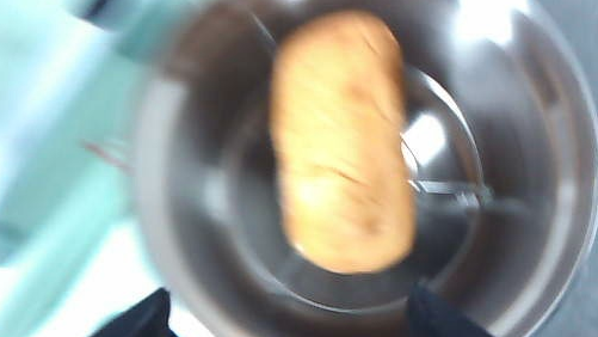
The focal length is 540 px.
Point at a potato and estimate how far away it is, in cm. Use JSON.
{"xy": [338, 111], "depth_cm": 18.4}
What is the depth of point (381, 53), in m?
0.19
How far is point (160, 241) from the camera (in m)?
0.19
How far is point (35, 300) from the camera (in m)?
0.25
